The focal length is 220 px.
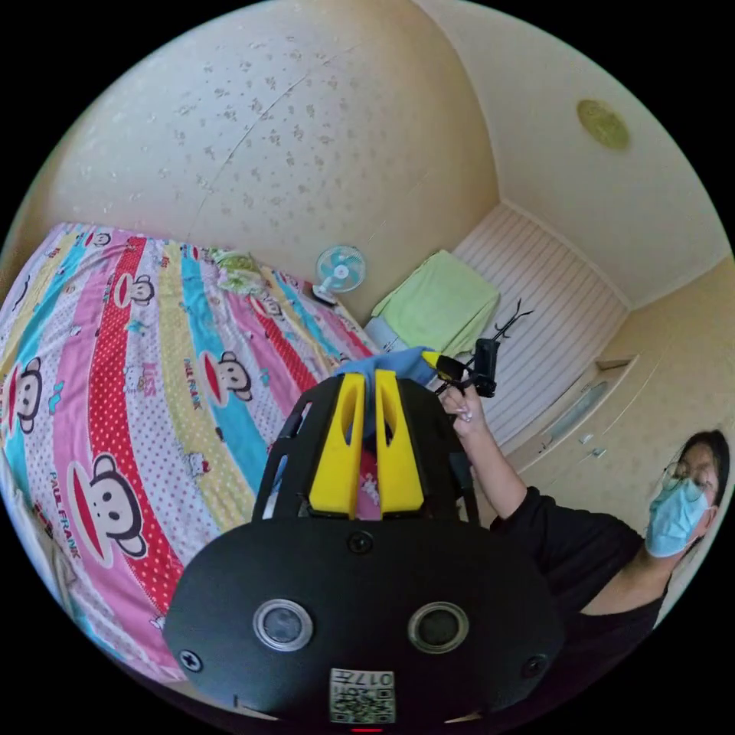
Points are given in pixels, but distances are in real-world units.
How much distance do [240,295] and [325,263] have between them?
60.9 cm

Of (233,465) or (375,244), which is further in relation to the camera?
(375,244)

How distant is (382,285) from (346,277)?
72.0 cm

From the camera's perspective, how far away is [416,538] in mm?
46

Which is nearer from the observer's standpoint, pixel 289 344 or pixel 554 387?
pixel 289 344

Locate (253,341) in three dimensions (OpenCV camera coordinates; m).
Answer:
(-0.416, -0.115, 0.682)

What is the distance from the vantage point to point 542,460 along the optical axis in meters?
1.137

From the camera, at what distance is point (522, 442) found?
73.25 inches

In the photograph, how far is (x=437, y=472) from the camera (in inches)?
2.73

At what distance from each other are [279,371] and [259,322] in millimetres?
261

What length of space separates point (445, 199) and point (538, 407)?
2122 mm

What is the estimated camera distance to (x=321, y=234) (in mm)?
1201

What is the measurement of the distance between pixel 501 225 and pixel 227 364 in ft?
8.809

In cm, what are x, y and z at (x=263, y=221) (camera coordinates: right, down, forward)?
(-59.9, -84.6, 92.5)

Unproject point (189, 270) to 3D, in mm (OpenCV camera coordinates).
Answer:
(-763, -435, 641)

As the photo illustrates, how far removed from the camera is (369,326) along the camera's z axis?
2.147 meters

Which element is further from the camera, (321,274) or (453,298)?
(453,298)

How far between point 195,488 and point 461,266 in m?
2.257

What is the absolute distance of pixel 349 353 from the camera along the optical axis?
109.5 cm

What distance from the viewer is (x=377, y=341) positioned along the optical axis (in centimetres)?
209.8

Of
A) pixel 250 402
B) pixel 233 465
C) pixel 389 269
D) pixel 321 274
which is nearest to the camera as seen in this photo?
pixel 233 465

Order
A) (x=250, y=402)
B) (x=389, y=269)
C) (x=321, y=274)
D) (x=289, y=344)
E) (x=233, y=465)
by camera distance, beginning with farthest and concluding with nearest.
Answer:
(x=389, y=269) → (x=321, y=274) → (x=289, y=344) → (x=250, y=402) → (x=233, y=465)

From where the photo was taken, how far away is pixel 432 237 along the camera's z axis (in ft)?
5.706
